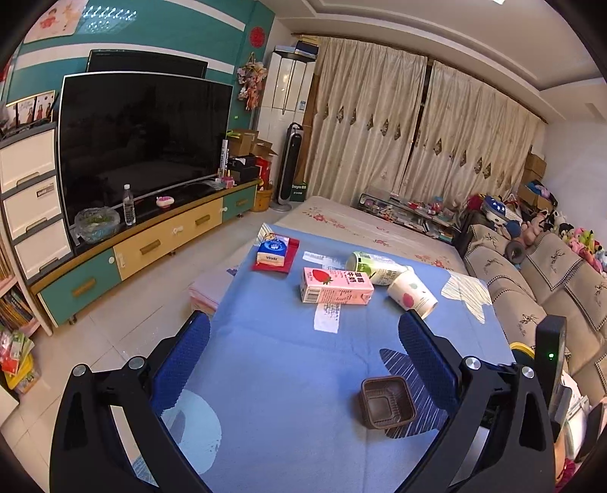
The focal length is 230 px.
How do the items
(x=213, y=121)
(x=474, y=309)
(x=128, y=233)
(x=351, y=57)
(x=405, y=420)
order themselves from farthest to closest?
(x=351, y=57) > (x=213, y=121) > (x=128, y=233) > (x=474, y=309) > (x=405, y=420)

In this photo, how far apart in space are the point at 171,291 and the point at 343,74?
2.974m

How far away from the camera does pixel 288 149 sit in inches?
92.17

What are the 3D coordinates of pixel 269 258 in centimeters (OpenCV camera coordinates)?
(-6.1, 1.7, 44.5)

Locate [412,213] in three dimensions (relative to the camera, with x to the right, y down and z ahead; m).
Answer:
(1.318, -0.433, 2.512)

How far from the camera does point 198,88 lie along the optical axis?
4.362ft

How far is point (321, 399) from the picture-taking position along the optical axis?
0.243 meters

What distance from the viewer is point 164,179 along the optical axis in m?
1.471

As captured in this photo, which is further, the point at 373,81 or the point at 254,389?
the point at 373,81

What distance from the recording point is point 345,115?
2525 millimetres

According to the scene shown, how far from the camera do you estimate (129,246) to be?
3.505 ft

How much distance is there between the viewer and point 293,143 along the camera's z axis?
7.572 feet

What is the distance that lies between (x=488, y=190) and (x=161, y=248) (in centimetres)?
350.2

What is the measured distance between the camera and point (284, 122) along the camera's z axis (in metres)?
2.363

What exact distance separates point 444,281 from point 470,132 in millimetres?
2745

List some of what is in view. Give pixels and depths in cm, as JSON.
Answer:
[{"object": "blue star-patterned tablecloth", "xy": [273, 360], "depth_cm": 28.2}, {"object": "pink strawberry milk carton", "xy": [336, 291], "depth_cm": 38.2}, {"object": "brown plastic tray", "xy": [387, 402], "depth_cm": 24.4}, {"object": "tipped white paper cup", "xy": [412, 299], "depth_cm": 38.1}]

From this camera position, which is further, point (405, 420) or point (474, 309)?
point (474, 309)

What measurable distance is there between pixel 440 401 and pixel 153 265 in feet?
5.493
